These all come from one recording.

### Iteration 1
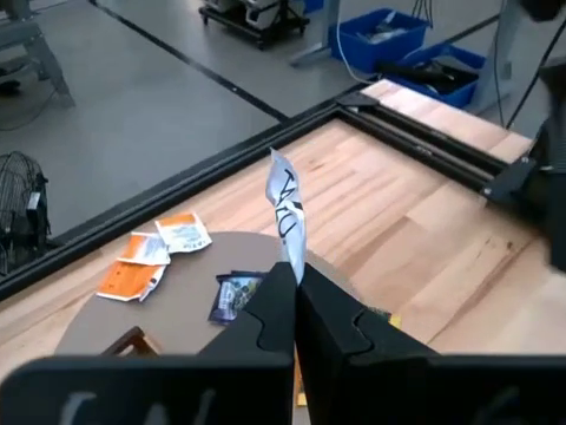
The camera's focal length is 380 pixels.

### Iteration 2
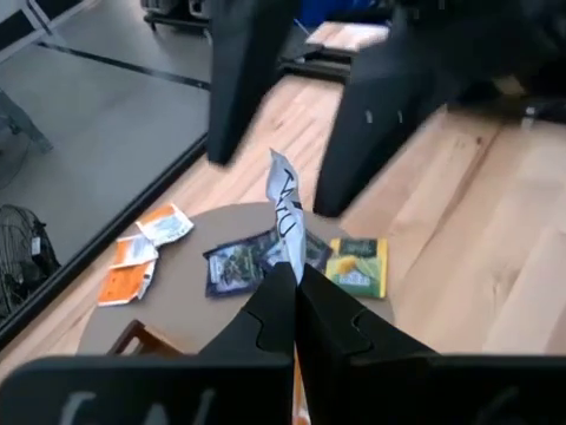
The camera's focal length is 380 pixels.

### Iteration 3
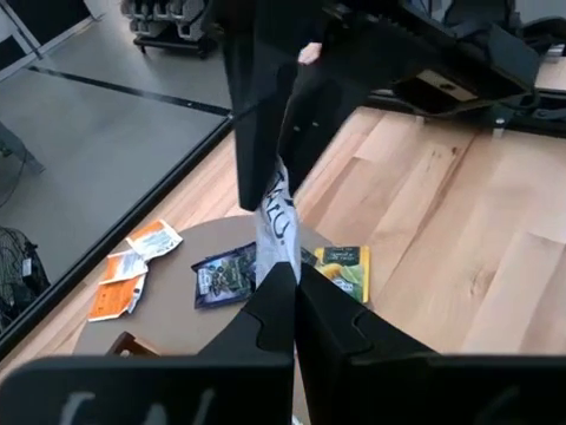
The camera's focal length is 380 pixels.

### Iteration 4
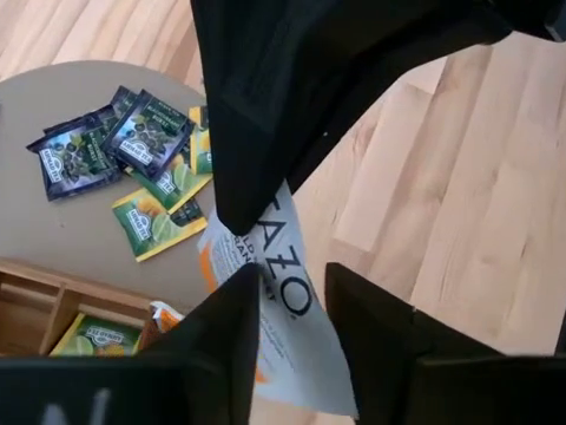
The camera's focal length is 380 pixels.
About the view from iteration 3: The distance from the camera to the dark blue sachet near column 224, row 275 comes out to 0.471 meters.
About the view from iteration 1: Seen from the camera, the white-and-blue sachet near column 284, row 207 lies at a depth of 0.118 meters.
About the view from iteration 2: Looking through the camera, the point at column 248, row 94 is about 0.095 meters away.
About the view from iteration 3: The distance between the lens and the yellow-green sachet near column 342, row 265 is 0.457 meters.
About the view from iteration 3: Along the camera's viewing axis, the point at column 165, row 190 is 0.633 meters out.
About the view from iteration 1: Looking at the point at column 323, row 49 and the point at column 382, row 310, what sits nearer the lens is the point at column 382, row 310.
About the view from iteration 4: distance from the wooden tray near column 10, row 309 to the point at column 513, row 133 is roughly 0.538 meters
